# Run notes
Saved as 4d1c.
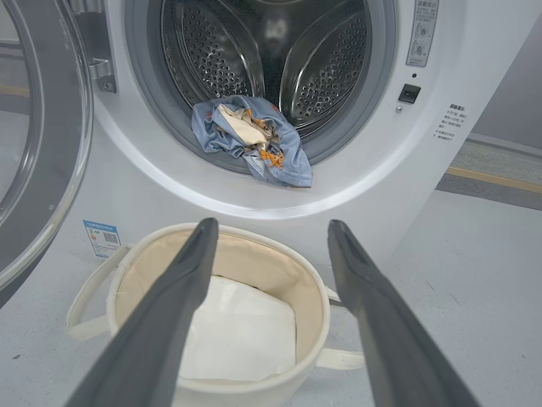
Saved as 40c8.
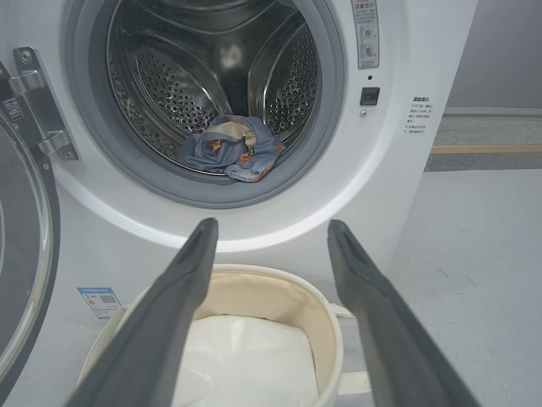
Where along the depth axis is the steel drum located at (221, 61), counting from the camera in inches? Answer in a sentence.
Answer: The estimated depth of the steel drum located at (221, 61) from the camera is 23.2 inches.
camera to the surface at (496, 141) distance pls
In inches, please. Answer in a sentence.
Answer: In camera coordinates, the surface at (496, 141) has a depth of 43.7 inches.
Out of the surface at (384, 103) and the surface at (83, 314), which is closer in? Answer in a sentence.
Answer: Comparing the surface at (384, 103) with the surface at (83, 314), the nearer to the camera is the surface at (384, 103).
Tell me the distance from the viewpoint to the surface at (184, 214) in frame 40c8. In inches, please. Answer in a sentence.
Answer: The surface at (184, 214) in frame 40c8 is at a depth of 17.3 inches.
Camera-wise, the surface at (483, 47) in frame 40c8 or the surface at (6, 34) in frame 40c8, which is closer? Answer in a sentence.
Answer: Looking at the surface at (483, 47) in frame 40c8 and the surface at (6, 34) in frame 40c8, the camera sits closer to the surface at (6, 34) in frame 40c8.
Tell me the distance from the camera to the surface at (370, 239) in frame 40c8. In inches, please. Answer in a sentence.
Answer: The distance between the camera and the surface at (370, 239) in frame 40c8 comes out to 18.0 inches.
